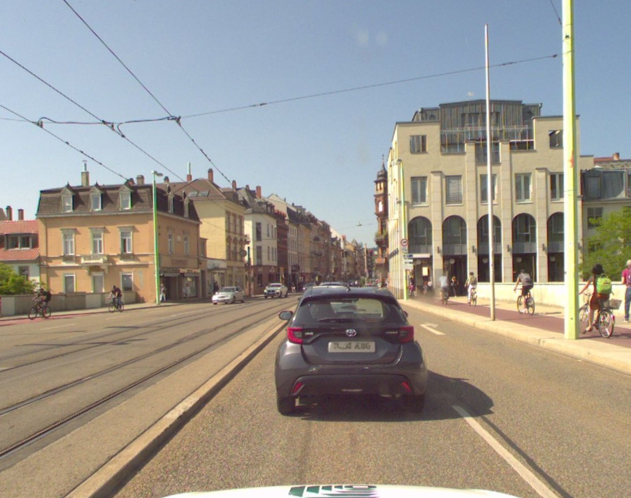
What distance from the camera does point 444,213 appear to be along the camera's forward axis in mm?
44820

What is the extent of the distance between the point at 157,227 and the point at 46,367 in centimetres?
4021

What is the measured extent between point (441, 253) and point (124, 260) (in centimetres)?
2774

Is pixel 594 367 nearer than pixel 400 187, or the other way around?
pixel 594 367

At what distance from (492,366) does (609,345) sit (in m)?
2.90

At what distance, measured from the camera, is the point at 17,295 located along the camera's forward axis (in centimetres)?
3207

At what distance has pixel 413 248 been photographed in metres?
45.1

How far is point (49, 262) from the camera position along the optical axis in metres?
49.5

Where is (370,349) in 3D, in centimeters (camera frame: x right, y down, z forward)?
(62, 112, 602)

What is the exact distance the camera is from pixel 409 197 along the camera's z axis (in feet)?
148

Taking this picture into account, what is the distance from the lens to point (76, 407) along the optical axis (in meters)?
6.48

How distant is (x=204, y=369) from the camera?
9074mm

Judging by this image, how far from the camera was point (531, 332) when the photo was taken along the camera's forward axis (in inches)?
534

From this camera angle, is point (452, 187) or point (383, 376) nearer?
point (383, 376)

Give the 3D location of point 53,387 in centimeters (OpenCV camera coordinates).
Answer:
(-383, 201, 783)

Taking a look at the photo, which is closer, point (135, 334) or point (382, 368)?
point (382, 368)

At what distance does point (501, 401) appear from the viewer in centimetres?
672

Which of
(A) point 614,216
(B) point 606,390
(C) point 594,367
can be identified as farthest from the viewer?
(A) point 614,216

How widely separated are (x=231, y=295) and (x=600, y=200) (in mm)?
31341

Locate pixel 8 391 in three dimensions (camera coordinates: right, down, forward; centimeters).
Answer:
(-440, 202, 767)

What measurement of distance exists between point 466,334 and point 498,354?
4.48 m

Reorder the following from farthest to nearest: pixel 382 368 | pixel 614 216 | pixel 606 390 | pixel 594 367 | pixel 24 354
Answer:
pixel 614 216, pixel 24 354, pixel 594 367, pixel 606 390, pixel 382 368

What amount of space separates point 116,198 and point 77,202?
147 inches
